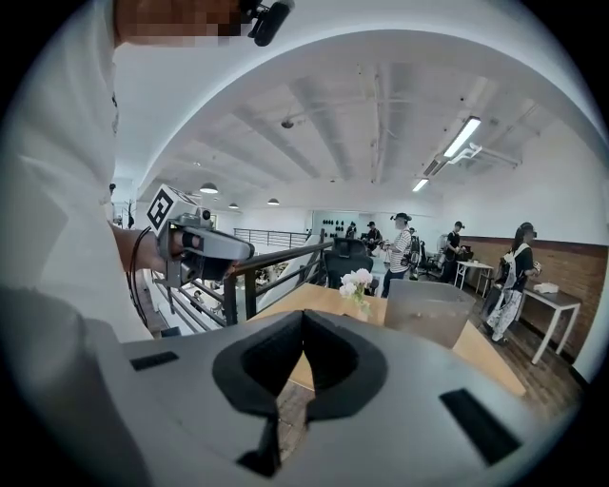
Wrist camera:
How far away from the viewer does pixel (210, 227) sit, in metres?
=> 0.242
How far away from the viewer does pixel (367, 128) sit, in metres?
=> 2.614
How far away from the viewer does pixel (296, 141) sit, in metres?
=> 3.598
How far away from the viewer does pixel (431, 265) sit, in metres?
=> 3.494
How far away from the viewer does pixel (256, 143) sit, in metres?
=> 3.510
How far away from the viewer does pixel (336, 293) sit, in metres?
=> 1.025
